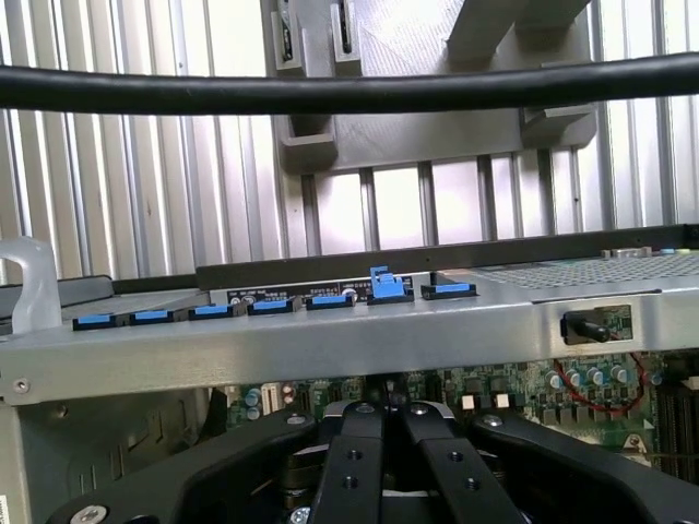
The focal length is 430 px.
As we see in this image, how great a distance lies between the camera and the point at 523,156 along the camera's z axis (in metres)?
0.28

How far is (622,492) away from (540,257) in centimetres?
21.0

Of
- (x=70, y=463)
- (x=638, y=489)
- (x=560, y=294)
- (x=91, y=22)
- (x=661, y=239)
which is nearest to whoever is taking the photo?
(x=638, y=489)

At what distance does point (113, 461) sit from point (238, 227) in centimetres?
15.9

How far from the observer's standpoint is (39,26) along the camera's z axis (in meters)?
0.29

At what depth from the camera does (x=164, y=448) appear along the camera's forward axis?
21.6 cm

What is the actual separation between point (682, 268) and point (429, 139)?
160 millimetres

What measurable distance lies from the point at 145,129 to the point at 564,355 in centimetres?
28.8

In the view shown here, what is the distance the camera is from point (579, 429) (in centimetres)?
26.8

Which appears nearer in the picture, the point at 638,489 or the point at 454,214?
the point at 638,489

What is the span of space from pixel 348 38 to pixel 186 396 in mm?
231

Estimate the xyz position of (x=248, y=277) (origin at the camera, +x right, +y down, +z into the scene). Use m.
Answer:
(-0.065, 0.007, 0.278)

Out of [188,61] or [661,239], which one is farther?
[188,61]

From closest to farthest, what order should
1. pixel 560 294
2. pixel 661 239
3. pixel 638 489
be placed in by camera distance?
1. pixel 638 489
2. pixel 560 294
3. pixel 661 239

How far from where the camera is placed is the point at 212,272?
27.9 cm

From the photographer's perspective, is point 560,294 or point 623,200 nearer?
point 560,294

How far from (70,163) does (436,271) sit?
258 mm

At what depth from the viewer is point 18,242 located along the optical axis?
158 mm

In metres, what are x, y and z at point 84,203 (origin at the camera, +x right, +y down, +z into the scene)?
(-0.181, -0.044, 0.293)

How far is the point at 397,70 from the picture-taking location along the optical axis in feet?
0.92

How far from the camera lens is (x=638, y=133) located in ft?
0.93

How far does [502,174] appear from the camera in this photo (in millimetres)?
286

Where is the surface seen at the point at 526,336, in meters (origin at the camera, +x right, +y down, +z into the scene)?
(0.049, 0.019, 0.119)
